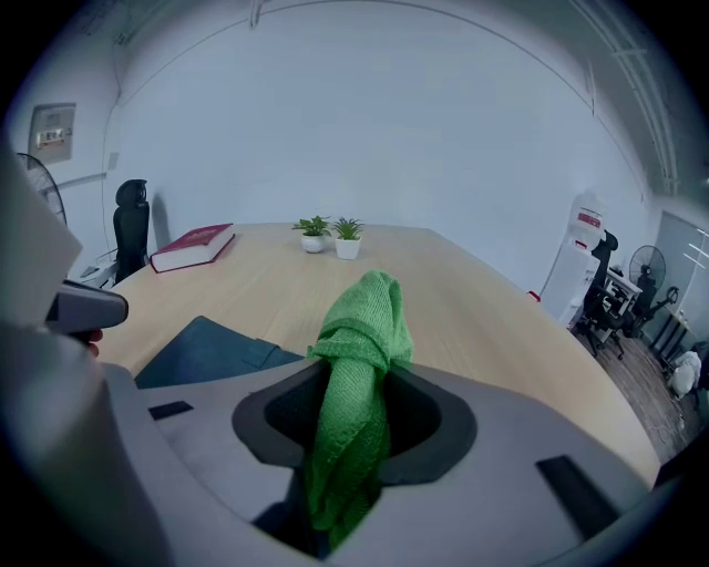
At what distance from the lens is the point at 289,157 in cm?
68.4

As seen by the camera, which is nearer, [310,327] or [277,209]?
[310,327]

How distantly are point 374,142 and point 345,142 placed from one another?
13.9cm

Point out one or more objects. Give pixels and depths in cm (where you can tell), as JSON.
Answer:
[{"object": "cloth", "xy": [356, 366], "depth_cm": 7.6}, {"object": "notebook", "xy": [205, 348]}, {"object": "office chair", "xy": [132, 227]}]

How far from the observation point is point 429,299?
250 millimetres

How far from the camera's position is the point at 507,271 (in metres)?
0.914

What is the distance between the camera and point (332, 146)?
0.664m

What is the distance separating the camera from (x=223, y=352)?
11.9 centimetres

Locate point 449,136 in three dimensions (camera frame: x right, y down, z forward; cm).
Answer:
(45.1, -69.7, 61.3)

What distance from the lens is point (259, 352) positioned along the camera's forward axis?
125mm

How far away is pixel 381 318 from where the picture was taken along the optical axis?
94 mm

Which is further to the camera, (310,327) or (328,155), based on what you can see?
(328,155)

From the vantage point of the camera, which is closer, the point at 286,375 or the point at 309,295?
the point at 286,375

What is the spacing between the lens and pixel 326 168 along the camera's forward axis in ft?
2.331

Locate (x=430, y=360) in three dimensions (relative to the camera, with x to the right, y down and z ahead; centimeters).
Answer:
(7.4, 8.3, 15.1)

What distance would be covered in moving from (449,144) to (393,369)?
39.22 inches

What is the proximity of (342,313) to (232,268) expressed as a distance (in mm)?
341

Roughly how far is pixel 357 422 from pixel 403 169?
35.26 inches
